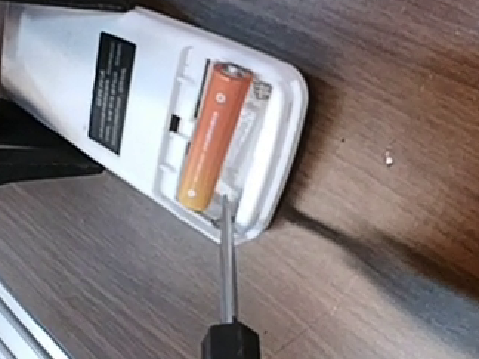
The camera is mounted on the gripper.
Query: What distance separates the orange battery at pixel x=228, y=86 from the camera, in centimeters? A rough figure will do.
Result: 12
